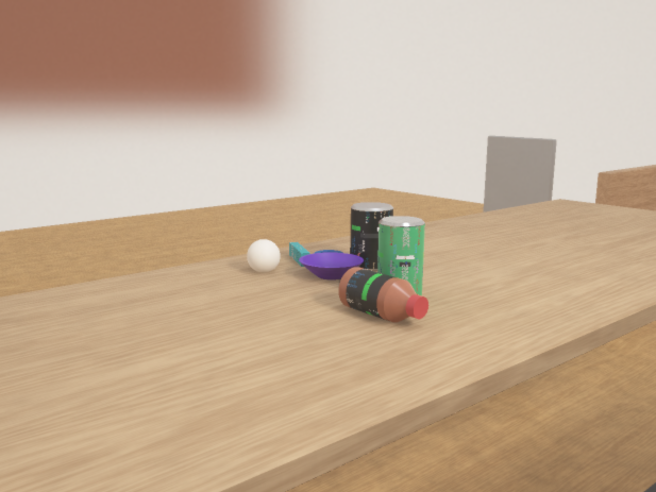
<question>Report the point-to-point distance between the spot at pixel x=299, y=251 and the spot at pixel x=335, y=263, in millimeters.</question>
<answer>76</answer>
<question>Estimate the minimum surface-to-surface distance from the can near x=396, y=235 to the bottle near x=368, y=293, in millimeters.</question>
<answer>11</answer>
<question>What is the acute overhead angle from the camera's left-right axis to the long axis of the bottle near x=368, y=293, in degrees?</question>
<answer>49</answer>
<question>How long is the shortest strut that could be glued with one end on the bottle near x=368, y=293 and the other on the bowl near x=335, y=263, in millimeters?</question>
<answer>103</answer>
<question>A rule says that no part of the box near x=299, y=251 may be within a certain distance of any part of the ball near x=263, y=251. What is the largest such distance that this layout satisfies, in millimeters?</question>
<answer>45</answer>
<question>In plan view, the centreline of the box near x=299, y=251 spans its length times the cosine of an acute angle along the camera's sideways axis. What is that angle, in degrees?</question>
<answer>74</answer>
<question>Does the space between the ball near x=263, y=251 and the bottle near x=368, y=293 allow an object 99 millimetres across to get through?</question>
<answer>yes</answer>
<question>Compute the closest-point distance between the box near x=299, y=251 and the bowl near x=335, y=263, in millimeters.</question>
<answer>23</answer>
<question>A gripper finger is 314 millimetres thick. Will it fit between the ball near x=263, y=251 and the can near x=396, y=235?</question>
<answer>no</answer>
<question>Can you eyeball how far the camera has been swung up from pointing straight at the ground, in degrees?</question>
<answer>77</answer>
